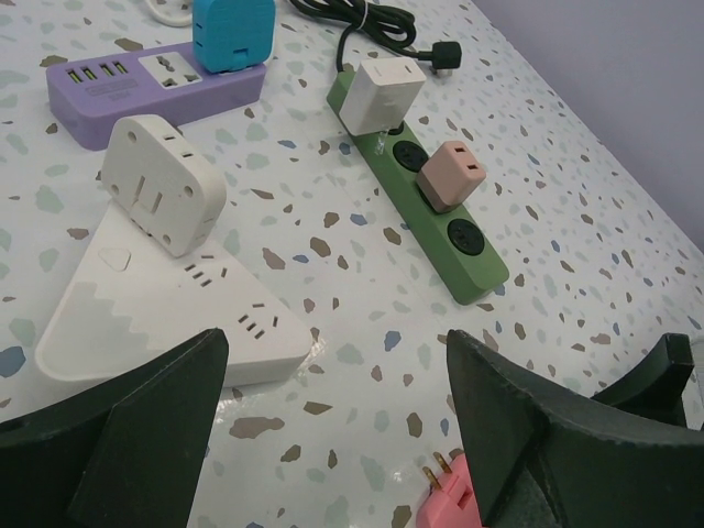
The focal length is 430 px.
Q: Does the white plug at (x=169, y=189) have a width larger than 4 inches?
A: No
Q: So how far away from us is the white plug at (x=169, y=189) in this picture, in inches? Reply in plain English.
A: I'd say 8.3 inches.
